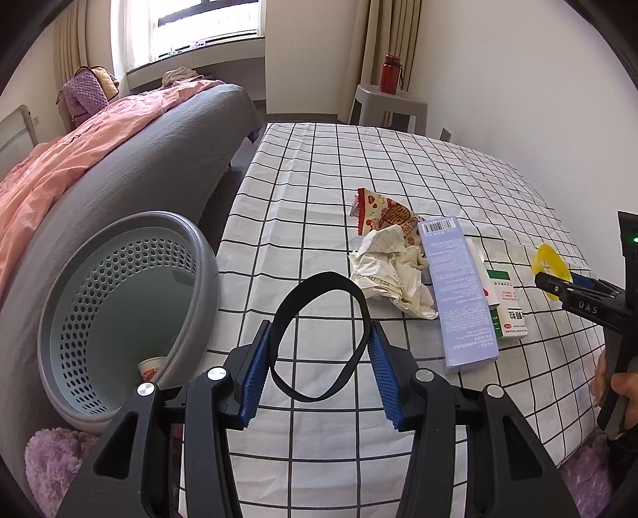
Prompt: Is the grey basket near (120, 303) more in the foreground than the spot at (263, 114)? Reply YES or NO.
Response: YES

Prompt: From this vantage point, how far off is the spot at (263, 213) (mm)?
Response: 281 mm or so.

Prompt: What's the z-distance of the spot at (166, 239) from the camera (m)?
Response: The camera is 0.269 m from the spot at (166, 239).

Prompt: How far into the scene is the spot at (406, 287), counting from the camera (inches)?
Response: Depth: 7.7 in.

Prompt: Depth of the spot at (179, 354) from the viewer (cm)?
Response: Looks like 14.9 cm.

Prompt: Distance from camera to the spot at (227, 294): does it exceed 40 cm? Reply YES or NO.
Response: NO

